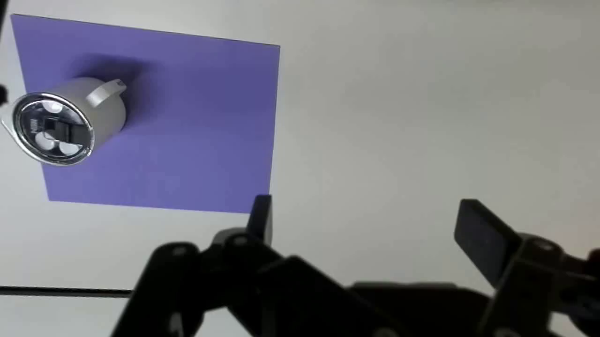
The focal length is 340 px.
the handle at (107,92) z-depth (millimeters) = 386
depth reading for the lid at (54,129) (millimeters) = 383
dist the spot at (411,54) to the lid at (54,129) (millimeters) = 451
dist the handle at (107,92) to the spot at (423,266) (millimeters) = 572
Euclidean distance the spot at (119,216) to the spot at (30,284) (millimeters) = 213
